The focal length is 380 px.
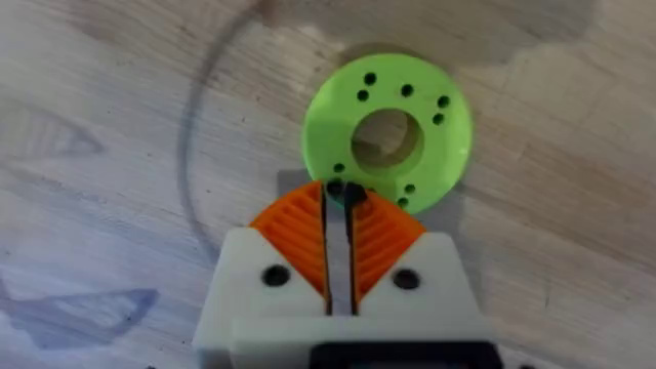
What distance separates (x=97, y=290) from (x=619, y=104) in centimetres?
33.8

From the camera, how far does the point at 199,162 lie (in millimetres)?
219

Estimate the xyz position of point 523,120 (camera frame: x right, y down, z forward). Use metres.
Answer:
(0.105, -0.032, 0.207)

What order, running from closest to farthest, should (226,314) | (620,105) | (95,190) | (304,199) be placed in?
(226,314), (304,199), (620,105), (95,190)

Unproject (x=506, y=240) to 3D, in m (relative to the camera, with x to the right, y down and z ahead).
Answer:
(0.109, 0.038, 0.234)

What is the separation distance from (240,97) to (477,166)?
0.457 feet

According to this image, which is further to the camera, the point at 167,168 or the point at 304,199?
the point at 167,168

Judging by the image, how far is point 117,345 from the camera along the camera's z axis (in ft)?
0.88

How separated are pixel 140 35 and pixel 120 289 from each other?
166 millimetres

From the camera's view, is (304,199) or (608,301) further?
(608,301)

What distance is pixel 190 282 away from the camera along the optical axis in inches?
9.80

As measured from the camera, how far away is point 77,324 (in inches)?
10.35

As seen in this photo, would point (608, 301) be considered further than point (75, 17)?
Yes

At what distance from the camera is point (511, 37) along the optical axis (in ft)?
0.63

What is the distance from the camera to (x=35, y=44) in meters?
0.20

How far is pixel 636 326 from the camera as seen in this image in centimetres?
25.7

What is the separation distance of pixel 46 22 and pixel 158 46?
0.187 feet

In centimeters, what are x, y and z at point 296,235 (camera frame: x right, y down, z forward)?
(-1.6, 2.5, 16.6)

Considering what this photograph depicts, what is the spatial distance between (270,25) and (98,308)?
0.22m

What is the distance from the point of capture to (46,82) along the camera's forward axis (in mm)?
203

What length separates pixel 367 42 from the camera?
193 mm

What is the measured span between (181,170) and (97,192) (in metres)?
0.06

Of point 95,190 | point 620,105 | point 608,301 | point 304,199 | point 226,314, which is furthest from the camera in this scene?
point 608,301
